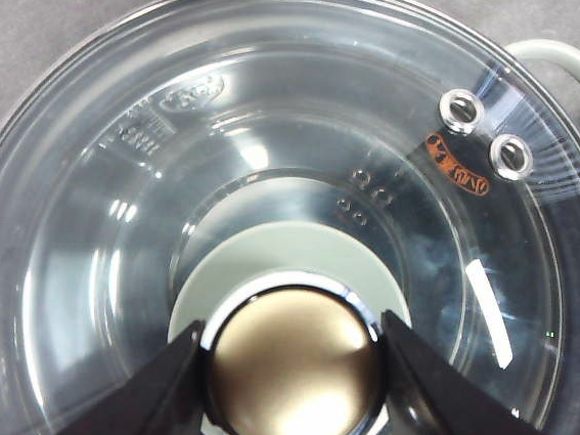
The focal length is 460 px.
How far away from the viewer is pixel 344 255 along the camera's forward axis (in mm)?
140

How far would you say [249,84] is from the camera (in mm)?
200

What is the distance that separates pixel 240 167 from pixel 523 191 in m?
0.139

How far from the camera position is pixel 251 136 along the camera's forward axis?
23.3cm

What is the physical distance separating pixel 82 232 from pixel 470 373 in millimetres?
197

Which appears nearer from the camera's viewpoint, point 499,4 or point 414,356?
point 414,356

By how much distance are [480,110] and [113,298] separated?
0.194m

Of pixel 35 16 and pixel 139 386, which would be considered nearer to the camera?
pixel 139 386

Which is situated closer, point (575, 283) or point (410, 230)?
point (575, 283)

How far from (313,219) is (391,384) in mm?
153

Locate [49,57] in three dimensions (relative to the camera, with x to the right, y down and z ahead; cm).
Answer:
(-15.6, -10.4, 30.7)

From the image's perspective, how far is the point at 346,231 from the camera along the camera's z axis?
263mm

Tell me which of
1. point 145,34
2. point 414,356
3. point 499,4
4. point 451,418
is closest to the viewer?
point 451,418

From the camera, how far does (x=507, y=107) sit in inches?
6.63

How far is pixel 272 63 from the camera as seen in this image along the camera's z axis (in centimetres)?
18.9

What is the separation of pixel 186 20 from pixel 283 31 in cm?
3.6

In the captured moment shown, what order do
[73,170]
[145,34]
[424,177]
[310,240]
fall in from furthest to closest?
[424,177]
[73,170]
[145,34]
[310,240]

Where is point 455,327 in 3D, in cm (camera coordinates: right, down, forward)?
(9.2, 6.1, 25.7)

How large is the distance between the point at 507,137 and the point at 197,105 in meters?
0.127

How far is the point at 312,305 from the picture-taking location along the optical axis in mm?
110

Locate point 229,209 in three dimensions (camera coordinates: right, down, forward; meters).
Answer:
(-0.034, -0.005, 0.263)

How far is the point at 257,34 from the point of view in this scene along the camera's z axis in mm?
177

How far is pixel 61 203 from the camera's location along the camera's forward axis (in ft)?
0.628
